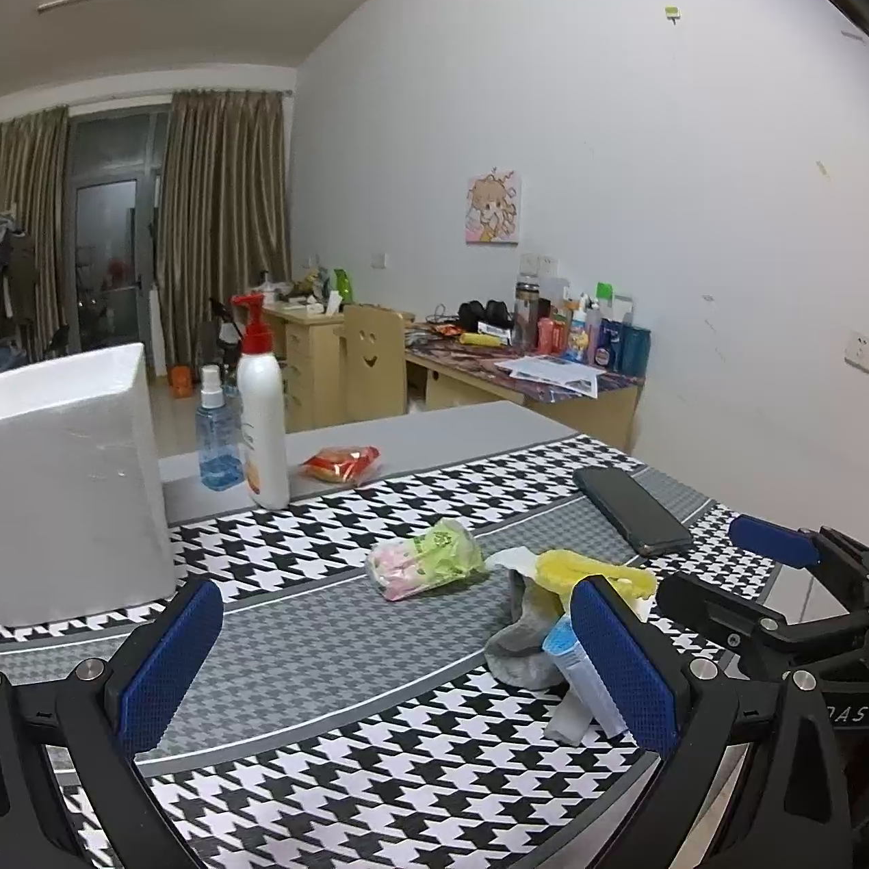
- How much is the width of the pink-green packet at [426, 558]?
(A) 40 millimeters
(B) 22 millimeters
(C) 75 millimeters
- (A) 40 millimeters
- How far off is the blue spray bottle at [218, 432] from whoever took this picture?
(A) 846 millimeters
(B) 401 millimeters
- (B) 401 millimeters
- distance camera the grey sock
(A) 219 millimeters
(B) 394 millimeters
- (A) 219 millimeters
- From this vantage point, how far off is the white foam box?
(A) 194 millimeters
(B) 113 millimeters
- (A) 194 millimeters
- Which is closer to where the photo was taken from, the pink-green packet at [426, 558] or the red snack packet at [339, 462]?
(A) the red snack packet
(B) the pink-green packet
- (B) the pink-green packet
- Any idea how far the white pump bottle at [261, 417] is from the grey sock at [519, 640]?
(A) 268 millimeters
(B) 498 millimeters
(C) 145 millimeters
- (A) 268 millimeters
